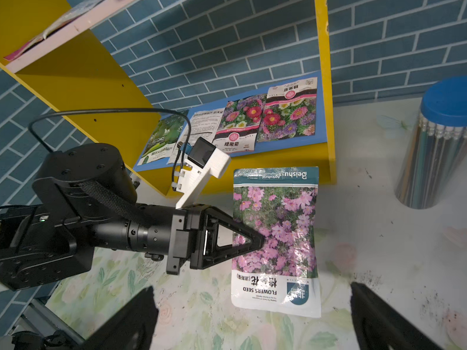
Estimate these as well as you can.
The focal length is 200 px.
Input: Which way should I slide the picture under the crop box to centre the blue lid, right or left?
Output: left
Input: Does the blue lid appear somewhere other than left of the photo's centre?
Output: yes
